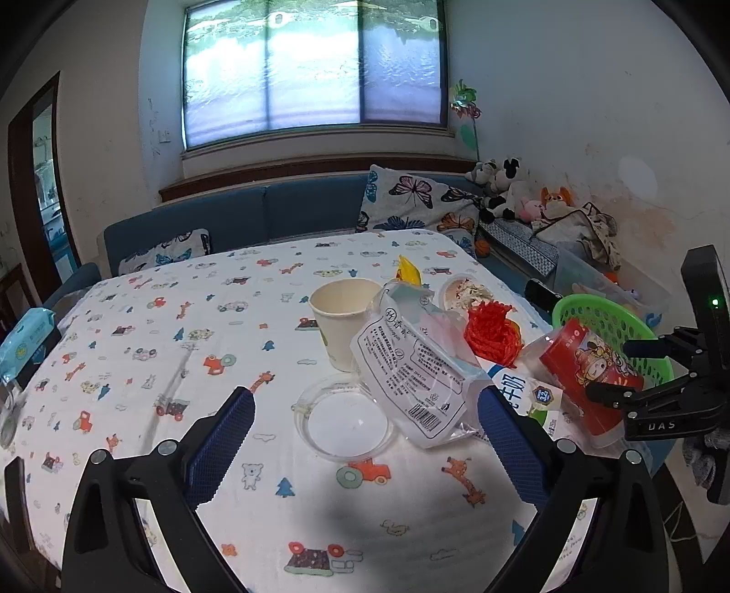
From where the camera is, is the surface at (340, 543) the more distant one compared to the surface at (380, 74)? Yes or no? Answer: No
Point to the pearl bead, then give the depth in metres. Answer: Not found
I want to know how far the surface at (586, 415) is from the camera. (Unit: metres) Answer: 0.183 meters
